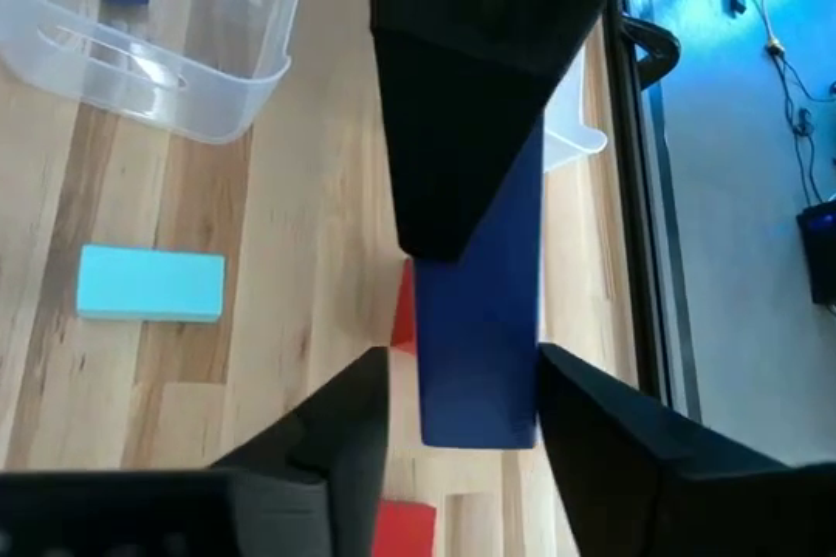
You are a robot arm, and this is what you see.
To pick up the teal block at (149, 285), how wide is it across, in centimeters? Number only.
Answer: 3.2
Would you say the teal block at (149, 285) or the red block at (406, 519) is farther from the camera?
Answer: red block
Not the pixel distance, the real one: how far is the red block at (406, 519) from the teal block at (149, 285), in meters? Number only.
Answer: 0.183
